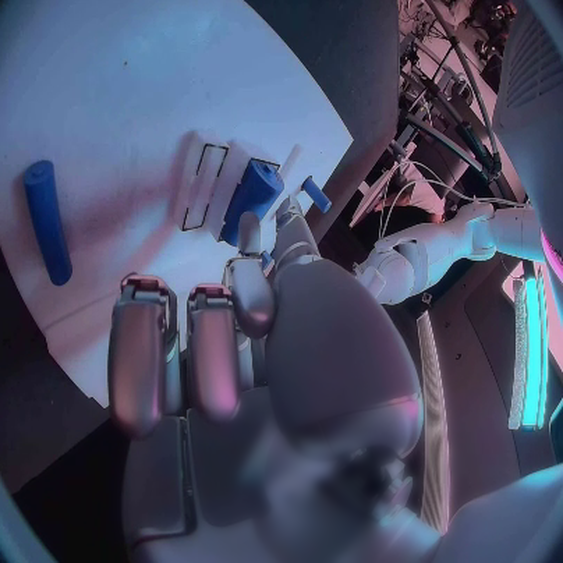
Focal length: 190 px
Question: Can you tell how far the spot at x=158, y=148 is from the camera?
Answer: Around 7.8 centimeters.

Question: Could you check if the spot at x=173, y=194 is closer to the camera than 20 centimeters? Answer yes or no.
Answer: Yes.

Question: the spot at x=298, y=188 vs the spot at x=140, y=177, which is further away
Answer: The spot at x=298, y=188.

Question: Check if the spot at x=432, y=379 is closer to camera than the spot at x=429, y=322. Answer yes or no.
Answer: Yes.

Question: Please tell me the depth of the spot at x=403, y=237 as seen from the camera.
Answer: Around 32.6 centimeters.

